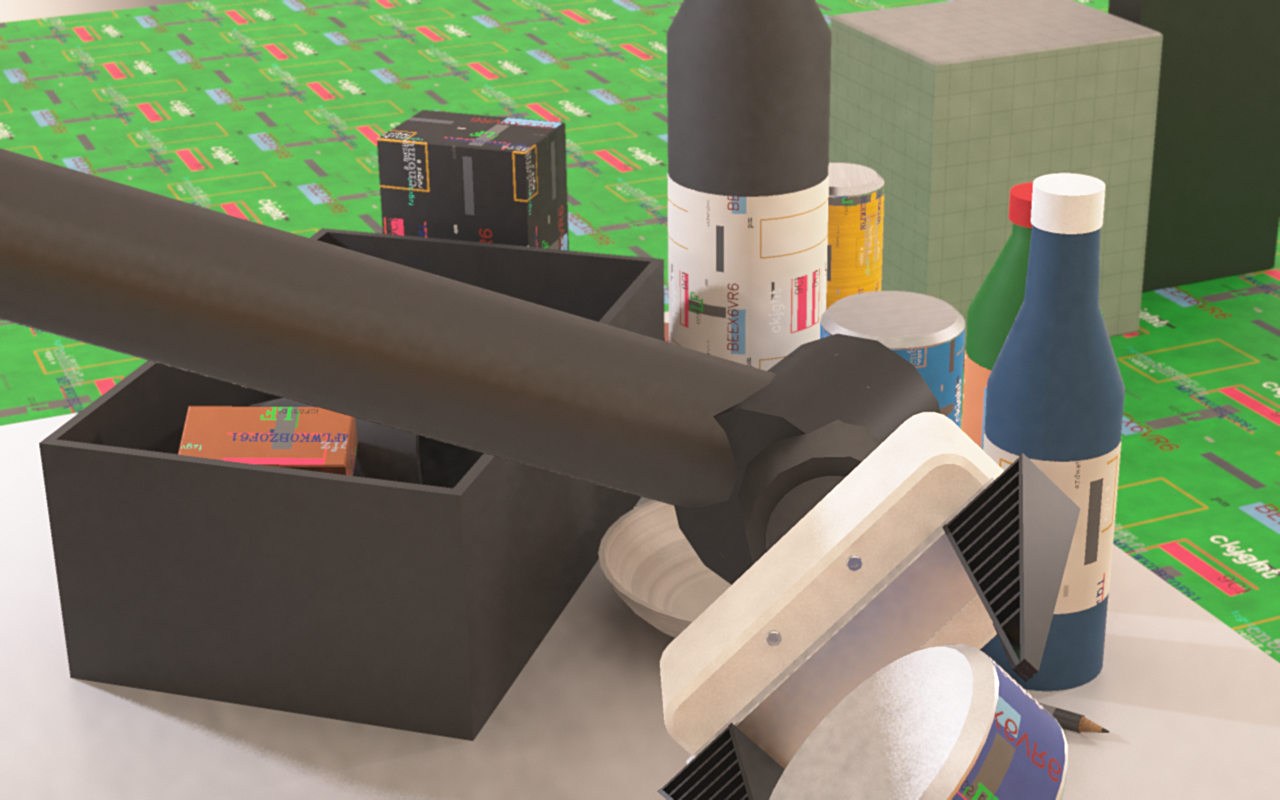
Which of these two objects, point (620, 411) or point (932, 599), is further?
point (620, 411)

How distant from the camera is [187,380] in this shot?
1.093 metres

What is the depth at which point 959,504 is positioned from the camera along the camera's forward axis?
65.6cm

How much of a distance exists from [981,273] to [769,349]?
81.29 inches

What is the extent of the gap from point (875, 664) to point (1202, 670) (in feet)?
1.316

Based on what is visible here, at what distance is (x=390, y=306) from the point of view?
0.766 meters

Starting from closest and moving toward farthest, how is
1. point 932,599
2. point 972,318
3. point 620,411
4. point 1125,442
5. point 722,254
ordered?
point 932,599 < point 620,411 < point 972,318 < point 722,254 < point 1125,442

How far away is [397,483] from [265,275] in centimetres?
19.5

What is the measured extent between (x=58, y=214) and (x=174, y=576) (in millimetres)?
278

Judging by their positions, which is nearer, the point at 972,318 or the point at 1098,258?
the point at 1098,258

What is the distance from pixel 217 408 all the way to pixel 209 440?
0.069ft

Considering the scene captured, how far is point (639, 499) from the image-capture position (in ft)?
3.899

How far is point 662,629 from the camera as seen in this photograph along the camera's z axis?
3.336 ft

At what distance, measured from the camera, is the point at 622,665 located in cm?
102.9

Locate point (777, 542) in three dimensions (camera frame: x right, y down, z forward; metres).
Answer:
(0.044, 0.045, 0.702)

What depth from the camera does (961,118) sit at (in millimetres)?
3107

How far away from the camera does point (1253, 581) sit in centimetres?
264.5

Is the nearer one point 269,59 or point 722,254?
point 722,254

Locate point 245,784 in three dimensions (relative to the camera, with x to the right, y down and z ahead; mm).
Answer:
(-168, 164, 942)

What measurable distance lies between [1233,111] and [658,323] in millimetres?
2499

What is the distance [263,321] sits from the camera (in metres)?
0.756

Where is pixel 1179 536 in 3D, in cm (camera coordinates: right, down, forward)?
(67.3, 17.0, 275.6)

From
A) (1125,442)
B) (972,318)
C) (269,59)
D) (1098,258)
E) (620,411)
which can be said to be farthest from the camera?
(269,59)
